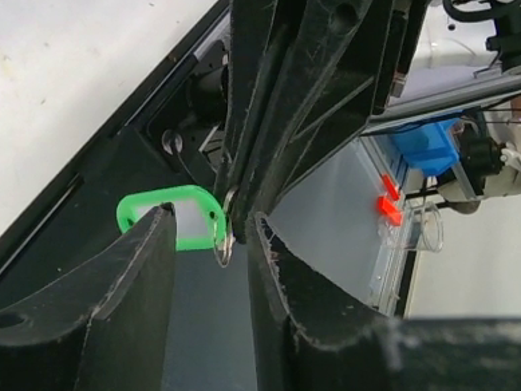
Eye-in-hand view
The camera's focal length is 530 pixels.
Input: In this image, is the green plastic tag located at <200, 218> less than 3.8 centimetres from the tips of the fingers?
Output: Yes
